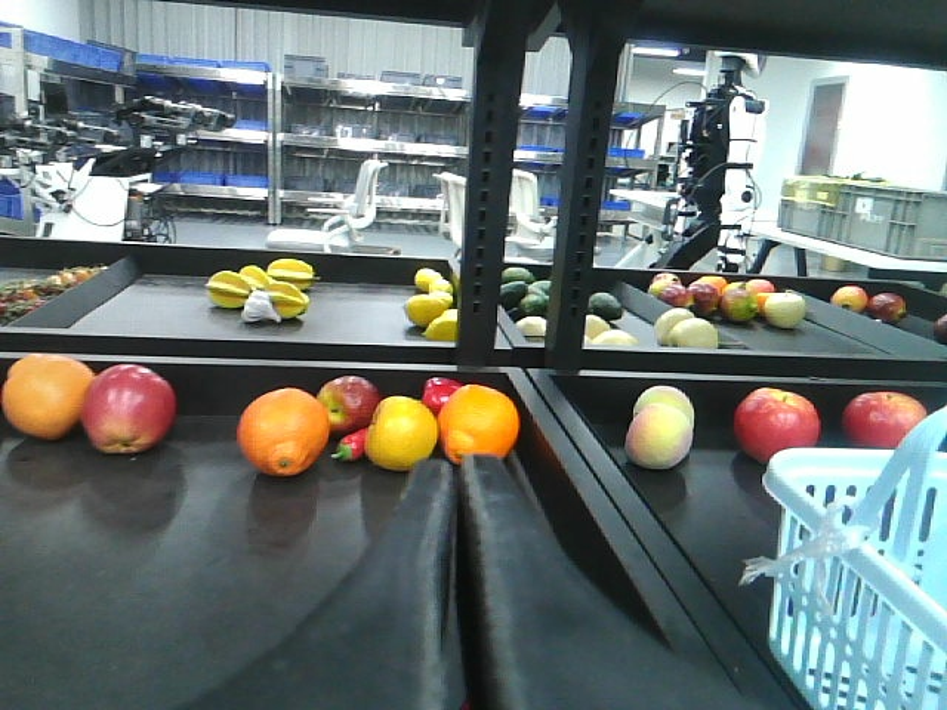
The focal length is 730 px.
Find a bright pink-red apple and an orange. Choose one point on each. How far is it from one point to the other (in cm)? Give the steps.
Bright pink-red apple: at (129, 407), depth ≈ 77.2 cm
Orange: at (284, 425), depth ≈ 74.7 cm
Offset in the image plane ≈ 16.8 cm
Depth offset = 77.2 - 74.7 = 2.5 cm
Distance = √(offset in the image plane² + depth offset²) = √(16.8² + 2.5²) = 17.0 cm
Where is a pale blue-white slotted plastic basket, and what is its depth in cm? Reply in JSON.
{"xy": [855, 614], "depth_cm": 43.3}
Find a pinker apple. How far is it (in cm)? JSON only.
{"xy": [876, 417], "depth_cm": 90.9}
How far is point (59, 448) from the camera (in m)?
0.805
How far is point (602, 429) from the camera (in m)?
0.961
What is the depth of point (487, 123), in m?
0.901
